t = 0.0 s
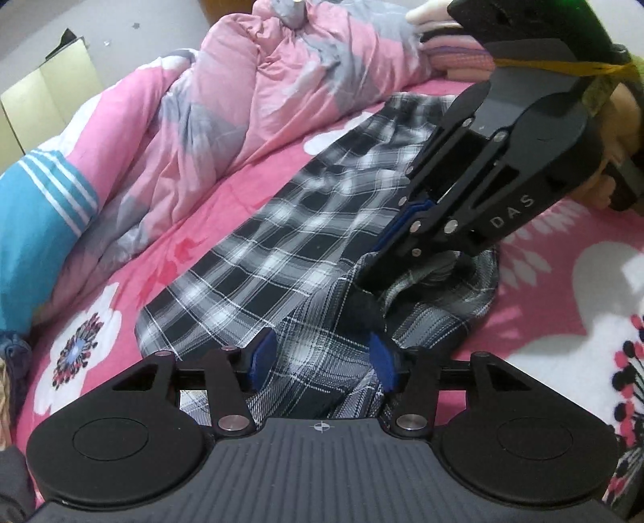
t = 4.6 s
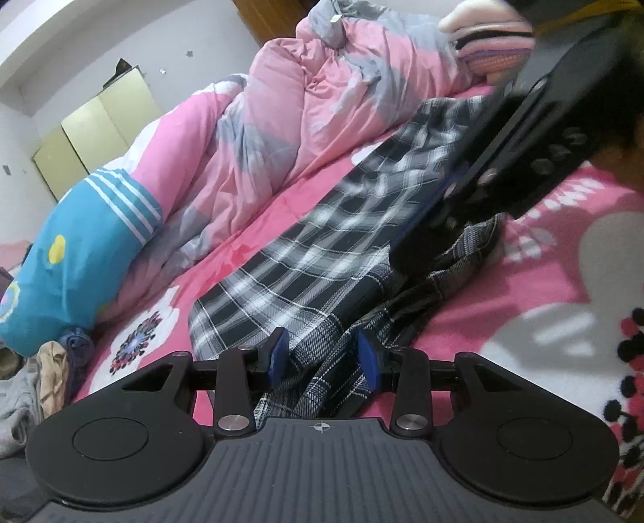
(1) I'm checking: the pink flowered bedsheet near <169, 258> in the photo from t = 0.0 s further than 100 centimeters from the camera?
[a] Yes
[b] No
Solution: b
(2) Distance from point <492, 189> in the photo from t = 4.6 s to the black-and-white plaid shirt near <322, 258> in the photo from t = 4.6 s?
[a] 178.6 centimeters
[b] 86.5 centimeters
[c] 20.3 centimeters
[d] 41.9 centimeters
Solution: c
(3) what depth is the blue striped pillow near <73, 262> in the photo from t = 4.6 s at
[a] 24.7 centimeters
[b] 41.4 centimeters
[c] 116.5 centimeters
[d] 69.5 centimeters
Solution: b
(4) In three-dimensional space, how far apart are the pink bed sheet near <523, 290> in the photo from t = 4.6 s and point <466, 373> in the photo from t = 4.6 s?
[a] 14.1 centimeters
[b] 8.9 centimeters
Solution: b
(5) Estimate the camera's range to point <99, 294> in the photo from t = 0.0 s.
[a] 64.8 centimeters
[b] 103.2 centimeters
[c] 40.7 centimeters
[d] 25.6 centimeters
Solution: c
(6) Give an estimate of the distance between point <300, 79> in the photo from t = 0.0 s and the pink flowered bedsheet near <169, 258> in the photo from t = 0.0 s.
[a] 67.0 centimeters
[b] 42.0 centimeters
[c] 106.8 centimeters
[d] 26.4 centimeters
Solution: b
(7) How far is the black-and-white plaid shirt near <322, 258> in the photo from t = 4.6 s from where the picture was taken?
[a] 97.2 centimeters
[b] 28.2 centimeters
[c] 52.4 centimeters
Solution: b
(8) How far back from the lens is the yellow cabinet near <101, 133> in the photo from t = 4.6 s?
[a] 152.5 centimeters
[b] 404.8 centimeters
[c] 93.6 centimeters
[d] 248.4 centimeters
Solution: a
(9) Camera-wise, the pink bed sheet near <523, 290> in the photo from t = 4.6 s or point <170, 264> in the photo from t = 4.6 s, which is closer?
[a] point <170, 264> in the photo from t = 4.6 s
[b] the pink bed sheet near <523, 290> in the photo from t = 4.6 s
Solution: b
